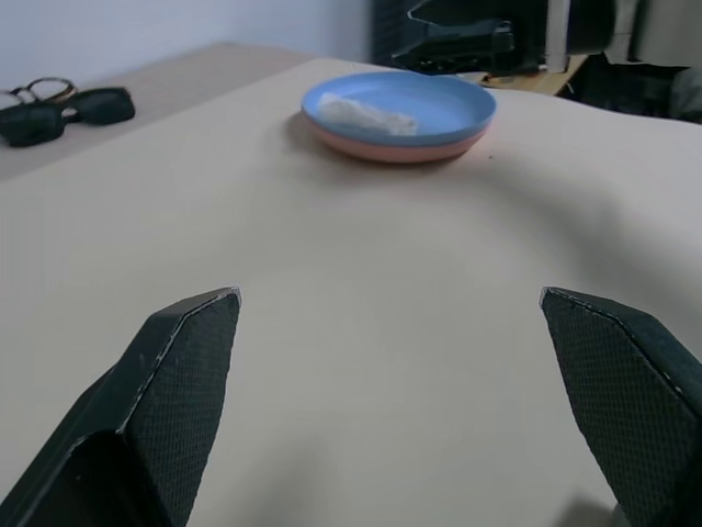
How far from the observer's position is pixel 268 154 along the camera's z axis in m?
0.419

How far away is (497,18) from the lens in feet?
0.862

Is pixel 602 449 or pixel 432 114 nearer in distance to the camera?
pixel 602 449

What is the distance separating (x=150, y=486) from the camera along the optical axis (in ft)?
0.198

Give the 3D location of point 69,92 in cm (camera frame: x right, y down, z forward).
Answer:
(-35.4, -21.9, 54.0)

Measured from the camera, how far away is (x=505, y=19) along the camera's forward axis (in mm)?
261

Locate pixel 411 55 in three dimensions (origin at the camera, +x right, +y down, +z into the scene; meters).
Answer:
(0.042, -0.147, 0.299)

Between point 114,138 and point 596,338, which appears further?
point 114,138

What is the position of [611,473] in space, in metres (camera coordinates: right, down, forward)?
(0.046, 0.037, 0.075)

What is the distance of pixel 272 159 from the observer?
40.8 cm

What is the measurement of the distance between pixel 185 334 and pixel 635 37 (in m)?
0.288

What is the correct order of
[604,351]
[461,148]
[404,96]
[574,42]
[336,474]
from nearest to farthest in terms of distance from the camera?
[604,351], [336,474], [574,42], [461,148], [404,96]

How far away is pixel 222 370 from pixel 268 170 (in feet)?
1.074

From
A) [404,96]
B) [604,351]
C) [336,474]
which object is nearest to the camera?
[604,351]

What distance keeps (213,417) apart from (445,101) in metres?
0.475

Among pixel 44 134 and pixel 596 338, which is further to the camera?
pixel 44 134

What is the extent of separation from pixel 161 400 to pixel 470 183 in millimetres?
344

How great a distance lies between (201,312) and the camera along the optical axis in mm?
79

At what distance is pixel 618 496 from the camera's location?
0.073m

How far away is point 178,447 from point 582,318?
77 millimetres

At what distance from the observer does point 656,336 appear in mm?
70

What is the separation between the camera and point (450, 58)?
0.282 meters
